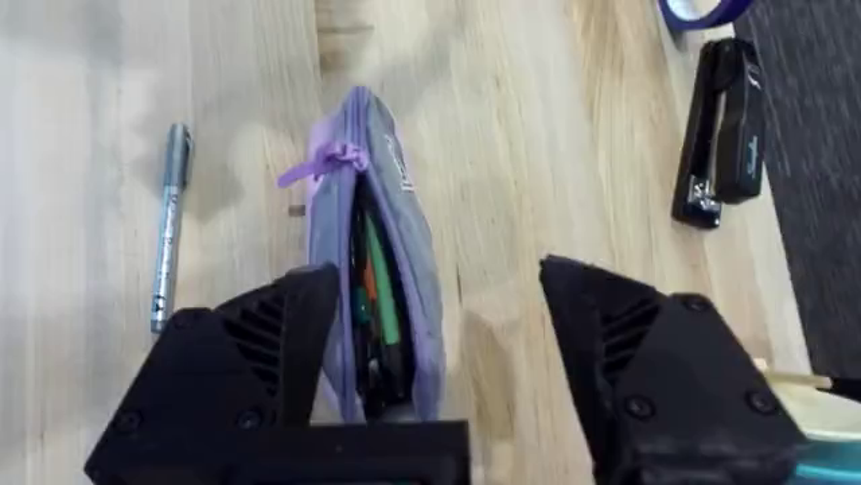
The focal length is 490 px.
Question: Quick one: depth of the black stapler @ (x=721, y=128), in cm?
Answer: Depth: 41.5 cm.

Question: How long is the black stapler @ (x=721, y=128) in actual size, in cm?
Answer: I'd say 17.1 cm.

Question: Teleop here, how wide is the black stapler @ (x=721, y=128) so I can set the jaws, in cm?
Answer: Around 6.8 cm, I'd say.

